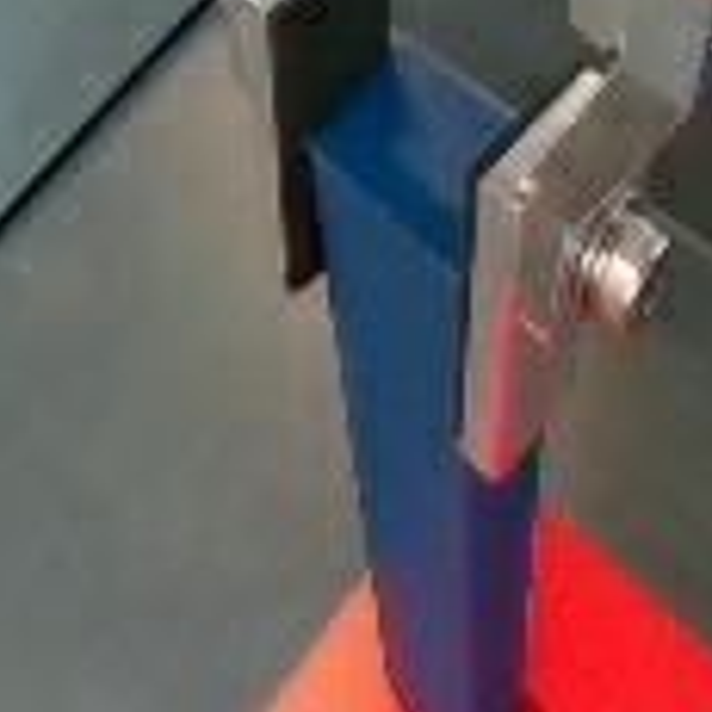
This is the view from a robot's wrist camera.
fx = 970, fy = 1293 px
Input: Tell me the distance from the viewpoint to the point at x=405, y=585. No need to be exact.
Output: About 0.20 m.
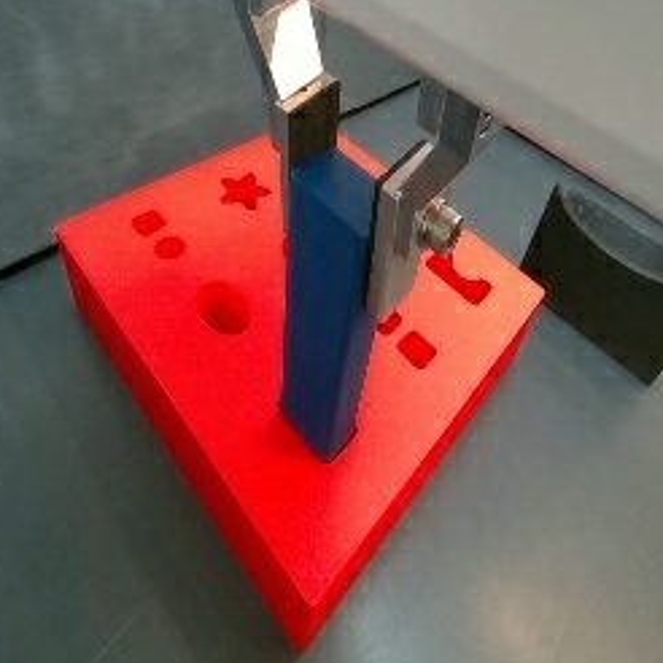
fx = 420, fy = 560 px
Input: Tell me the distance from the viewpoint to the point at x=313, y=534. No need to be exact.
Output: About 0.18 m.
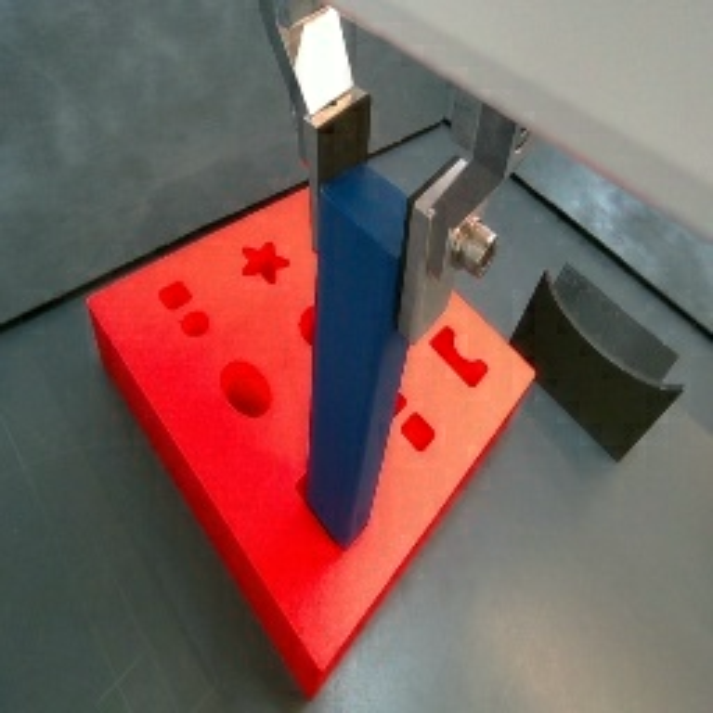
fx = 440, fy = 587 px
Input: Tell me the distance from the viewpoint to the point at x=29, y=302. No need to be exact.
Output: About 0.32 m.
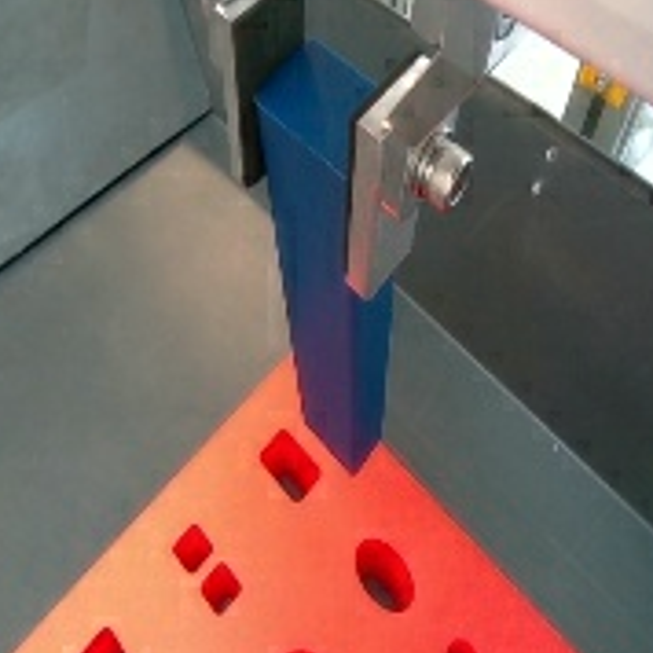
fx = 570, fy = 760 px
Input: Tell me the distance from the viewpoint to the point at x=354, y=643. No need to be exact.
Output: About 0.31 m.
